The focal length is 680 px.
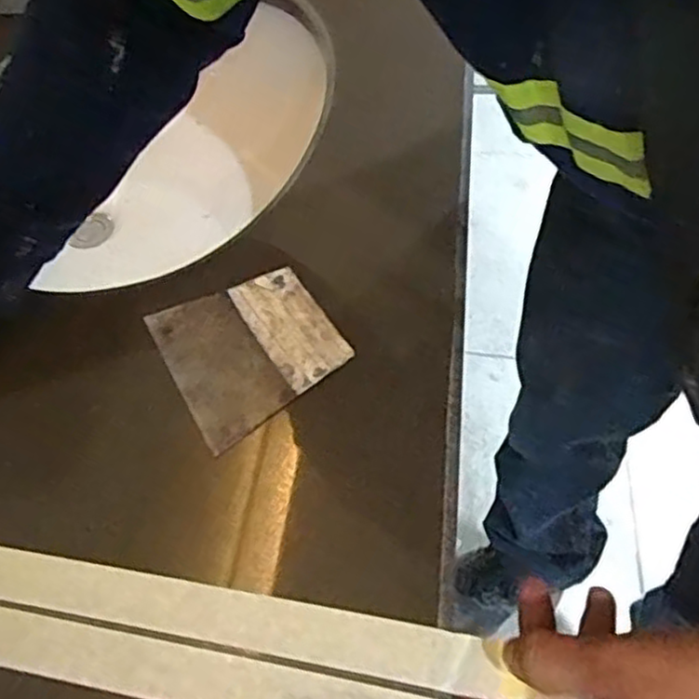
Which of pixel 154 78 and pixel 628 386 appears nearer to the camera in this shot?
pixel 154 78

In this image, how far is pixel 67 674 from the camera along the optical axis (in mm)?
317

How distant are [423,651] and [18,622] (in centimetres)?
19.4

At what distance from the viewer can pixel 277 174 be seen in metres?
0.709

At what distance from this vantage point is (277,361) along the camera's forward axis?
16.15 inches

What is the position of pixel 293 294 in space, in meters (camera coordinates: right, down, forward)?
(-0.037, -0.036, 0.437)

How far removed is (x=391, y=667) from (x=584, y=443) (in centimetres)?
54.8

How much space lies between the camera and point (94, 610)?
33.4cm

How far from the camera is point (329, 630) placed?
32.6 centimetres

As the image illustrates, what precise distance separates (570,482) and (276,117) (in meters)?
0.574

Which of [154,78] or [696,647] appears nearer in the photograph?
[696,647]

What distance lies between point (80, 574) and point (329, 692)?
13.5 cm

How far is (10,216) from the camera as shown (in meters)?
0.389

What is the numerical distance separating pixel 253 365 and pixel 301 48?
0.407 m

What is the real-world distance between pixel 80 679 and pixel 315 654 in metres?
0.109

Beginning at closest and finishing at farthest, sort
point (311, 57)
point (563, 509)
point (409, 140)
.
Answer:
point (409, 140), point (311, 57), point (563, 509)

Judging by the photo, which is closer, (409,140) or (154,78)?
(154,78)

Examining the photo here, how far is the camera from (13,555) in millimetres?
348

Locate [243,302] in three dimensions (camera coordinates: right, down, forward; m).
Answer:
(-0.070, -0.031, 0.435)

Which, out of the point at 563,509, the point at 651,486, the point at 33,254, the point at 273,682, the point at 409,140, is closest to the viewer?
the point at 273,682

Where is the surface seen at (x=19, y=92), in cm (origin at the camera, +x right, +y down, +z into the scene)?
(-20.0, -15.5, 38.0)

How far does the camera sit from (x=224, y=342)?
1.381 ft

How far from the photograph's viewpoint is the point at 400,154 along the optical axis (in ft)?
1.685
